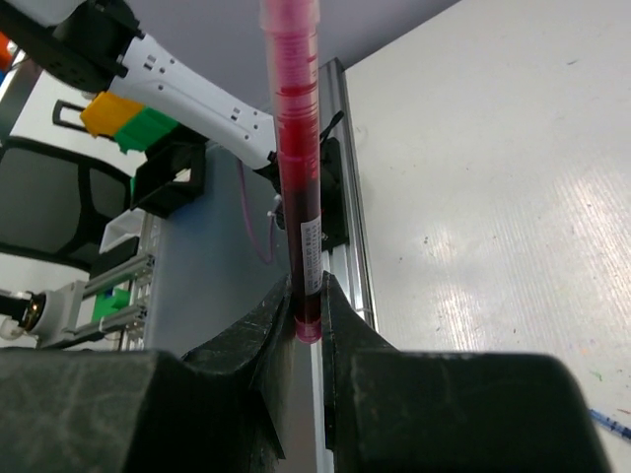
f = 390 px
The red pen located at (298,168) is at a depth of 8.9 centimetres.
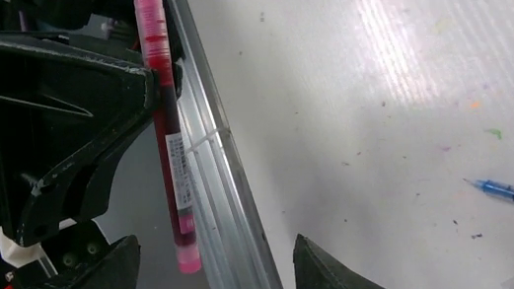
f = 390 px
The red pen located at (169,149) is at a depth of 14.2 centimetres.
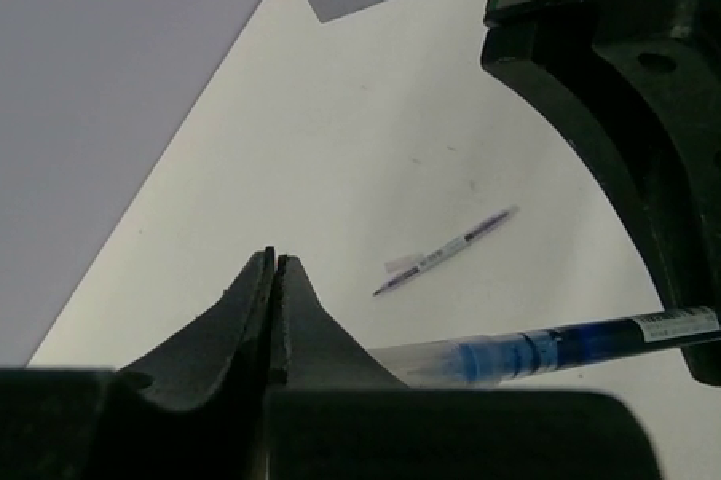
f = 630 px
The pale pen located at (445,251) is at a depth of 55.3 centimetres.
